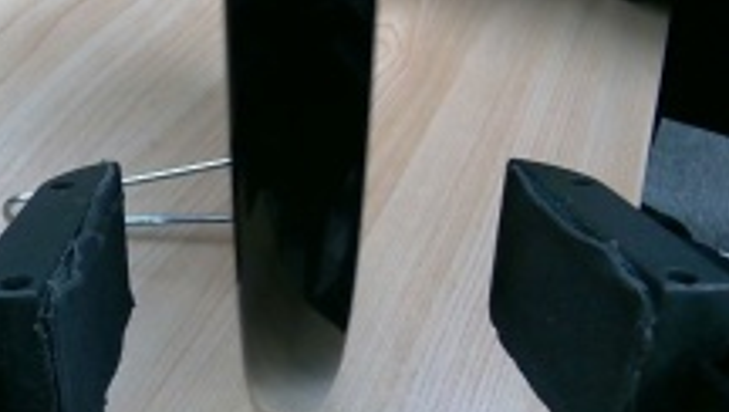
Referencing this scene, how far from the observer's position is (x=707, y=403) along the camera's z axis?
79mm

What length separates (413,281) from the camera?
0.747ft

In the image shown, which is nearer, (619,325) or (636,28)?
(619,325)

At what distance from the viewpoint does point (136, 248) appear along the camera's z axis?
0.208m

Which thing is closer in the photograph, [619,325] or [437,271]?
[619,325]

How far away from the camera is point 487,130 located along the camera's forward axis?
0.953 ft

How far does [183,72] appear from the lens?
0.269m

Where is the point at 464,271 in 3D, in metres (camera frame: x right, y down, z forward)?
(0.030, 0.021, 0.236)

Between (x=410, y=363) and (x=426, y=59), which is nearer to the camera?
(x=410, y=363)

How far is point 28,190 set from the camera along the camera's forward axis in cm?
21.1

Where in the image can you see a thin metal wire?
(183, 217)

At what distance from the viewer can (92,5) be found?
28.3 centimetres

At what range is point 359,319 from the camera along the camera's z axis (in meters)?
0.213

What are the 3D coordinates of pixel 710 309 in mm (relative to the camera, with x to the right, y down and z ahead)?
(35, 11, 80)

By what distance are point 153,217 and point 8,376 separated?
148mm

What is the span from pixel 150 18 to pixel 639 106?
20.7cm

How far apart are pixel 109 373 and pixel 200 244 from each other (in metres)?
0.125

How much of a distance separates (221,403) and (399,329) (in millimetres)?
58
